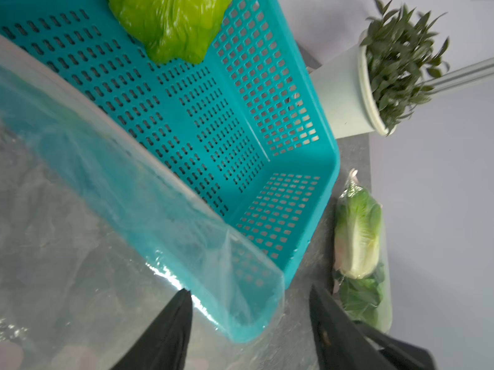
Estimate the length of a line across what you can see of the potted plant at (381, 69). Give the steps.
Physical size ≈ 13.0 cm
Edges: (354, 46), (419, 103)
Size in the image = sqrt((419 - 354)^2 + (103 - 46)^2) = 86 px
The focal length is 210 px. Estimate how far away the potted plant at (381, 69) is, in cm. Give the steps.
Depth = focal length * physical size / size in the image = 210 * 13.0 / 86 = 31.7 cm
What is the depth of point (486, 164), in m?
0.533
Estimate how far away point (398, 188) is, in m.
0.657
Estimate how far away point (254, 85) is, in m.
0.294
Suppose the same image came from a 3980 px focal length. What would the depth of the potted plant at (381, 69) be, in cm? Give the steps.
Depth = focal length * physical size / size in the image = 3980 * 13.0 / 86 = 601.6 cm
